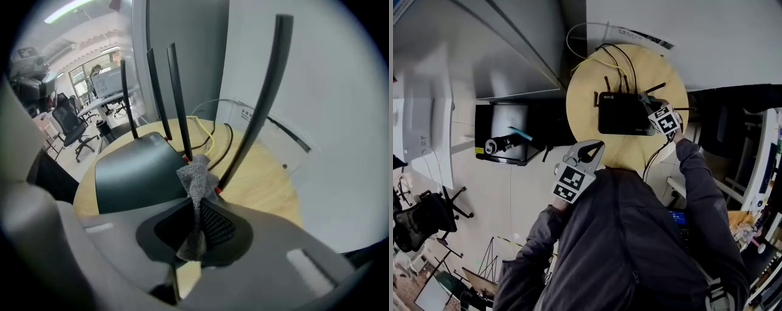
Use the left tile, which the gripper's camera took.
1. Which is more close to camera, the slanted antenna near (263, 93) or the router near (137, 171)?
slanted antenna
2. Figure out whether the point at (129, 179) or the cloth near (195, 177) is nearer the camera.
cloth near (195, 177)
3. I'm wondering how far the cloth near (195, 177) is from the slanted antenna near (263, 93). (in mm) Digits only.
104
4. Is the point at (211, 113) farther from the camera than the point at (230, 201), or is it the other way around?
point at (211, 113)
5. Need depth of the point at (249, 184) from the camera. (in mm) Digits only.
182
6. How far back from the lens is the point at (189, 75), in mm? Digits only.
357
